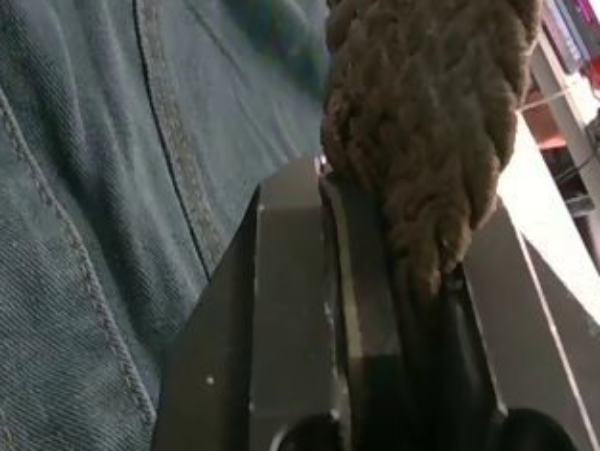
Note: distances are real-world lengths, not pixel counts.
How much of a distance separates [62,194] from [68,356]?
0.044m

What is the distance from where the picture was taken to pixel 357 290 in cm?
6.5

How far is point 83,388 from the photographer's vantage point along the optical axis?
0.197m

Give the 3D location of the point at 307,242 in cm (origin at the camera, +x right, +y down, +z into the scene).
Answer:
(0.1, 0.1, 6.8)

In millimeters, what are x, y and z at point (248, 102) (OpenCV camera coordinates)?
(-22, -50, 309)

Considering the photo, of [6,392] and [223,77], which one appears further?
[223,77]

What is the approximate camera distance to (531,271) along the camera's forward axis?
0.218 ft

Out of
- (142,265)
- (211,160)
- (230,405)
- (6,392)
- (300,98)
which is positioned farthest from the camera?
(300,98)

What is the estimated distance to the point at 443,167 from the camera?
0.065 m

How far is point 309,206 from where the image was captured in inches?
2.85

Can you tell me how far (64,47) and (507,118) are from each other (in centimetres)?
19.1

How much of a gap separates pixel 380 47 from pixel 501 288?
0.025m

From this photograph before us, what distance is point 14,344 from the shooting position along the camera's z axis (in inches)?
7.38

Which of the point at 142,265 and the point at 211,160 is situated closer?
the point at 142,265

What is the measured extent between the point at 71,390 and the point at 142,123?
93mm

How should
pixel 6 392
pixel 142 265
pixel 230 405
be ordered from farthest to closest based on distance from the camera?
pixel 142 265
pixel 6 392
pixel 230 405

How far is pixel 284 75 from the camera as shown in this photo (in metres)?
0.339

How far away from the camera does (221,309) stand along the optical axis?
66 millimetres

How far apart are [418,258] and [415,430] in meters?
0.015

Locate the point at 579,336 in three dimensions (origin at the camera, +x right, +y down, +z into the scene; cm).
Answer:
(2.3, 0.9, 6.4)

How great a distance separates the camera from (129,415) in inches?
8.01

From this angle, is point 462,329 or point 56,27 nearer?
point 462,329
